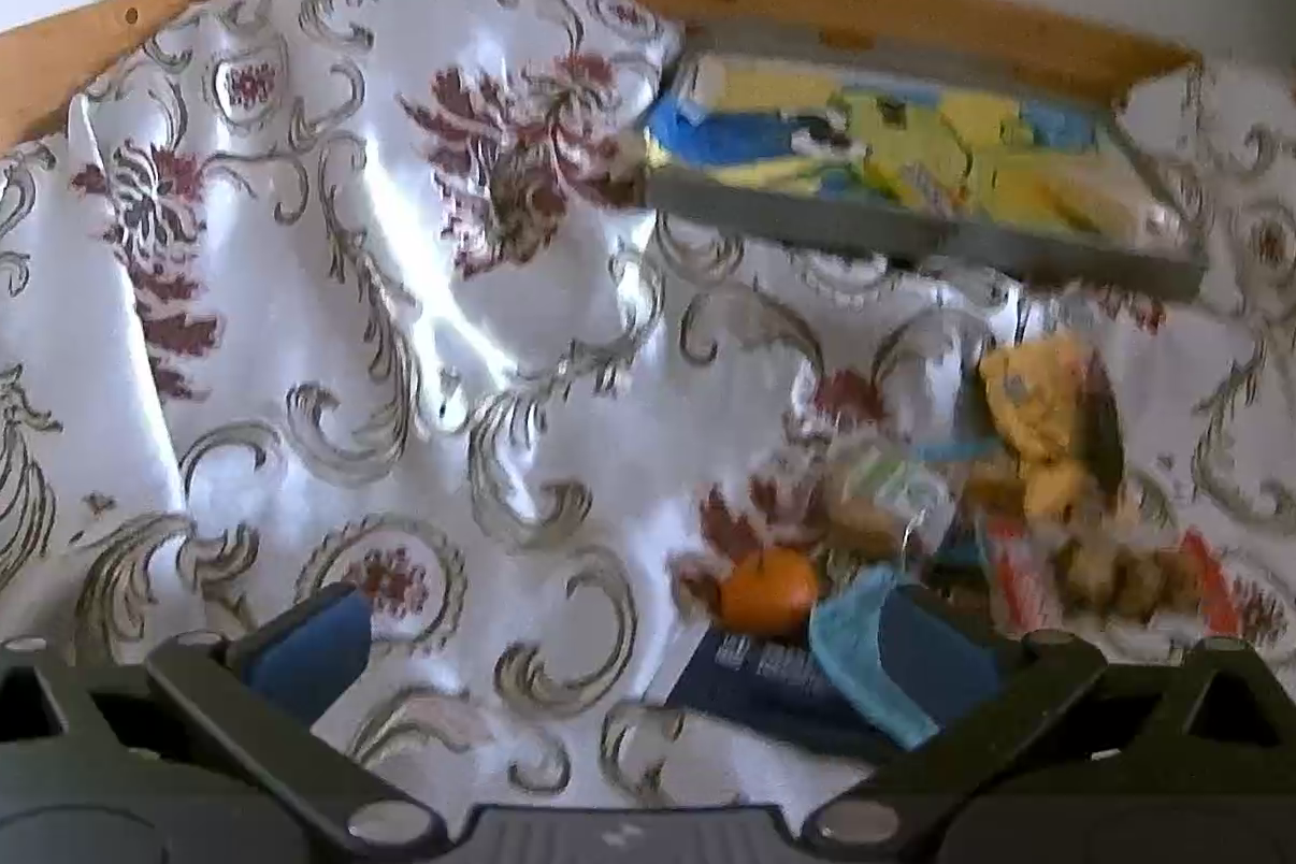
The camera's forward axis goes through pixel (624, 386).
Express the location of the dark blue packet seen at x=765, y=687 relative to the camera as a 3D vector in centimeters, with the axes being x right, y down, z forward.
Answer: (5.0, 10.3, 27.1)
